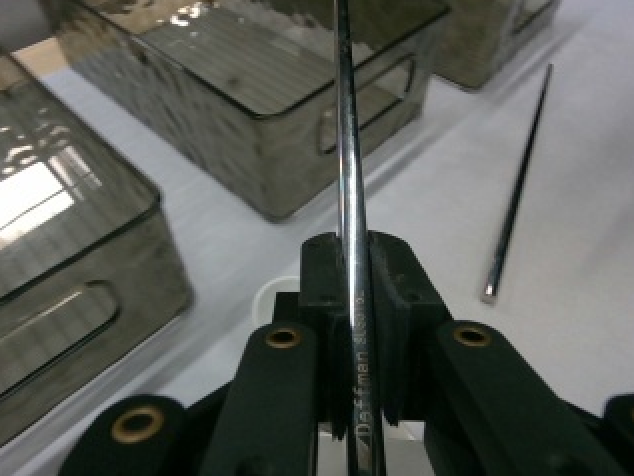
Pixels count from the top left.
Prompt: which is nearer, pixel (373, 435) or pixel (435, 277)
Format: JSON
Response: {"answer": "pixel (373, 435)"}

Prompt: If I drew a straight line from pixel (435, 277) to pixel (425, 285), how long would it be, in cm? Format: JSON
Response: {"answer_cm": 15.4}

Prompt: Pixel (425, 285) and pixel (543, 269): which of them is farther from the lens? Format: JSON
Response: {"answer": "pixel (543, 269)"}

Prompt: Is pixel (257, 233) set back farther from the camera than pixel (203, 91)? Format: JSON
Response: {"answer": true}

